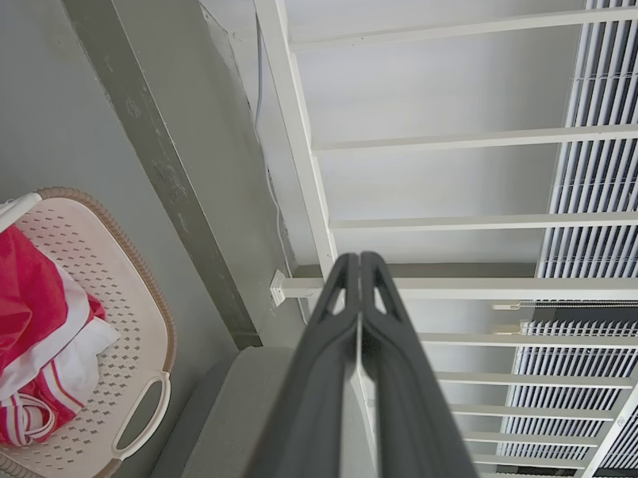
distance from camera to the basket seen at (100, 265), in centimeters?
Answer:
47.1
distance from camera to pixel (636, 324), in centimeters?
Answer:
96.4
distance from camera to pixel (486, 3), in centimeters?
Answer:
73.1
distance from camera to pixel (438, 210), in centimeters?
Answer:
106.8
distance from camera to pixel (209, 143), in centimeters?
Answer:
74.3
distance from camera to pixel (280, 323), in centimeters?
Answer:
106.5
